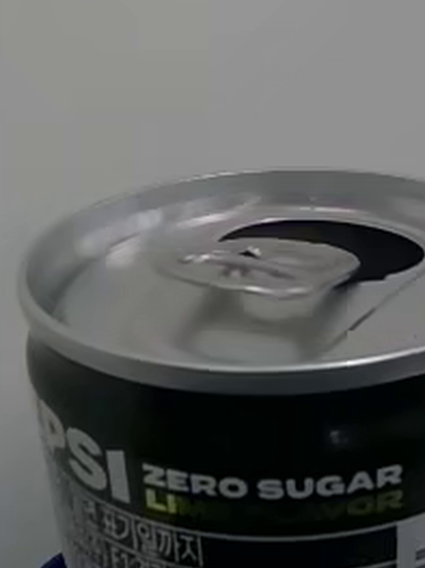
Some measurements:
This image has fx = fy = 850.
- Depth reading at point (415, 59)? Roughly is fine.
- 20cm.
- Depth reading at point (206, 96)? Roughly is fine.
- 19cm.
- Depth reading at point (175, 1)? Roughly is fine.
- 18cm.
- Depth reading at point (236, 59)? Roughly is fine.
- 19cm.
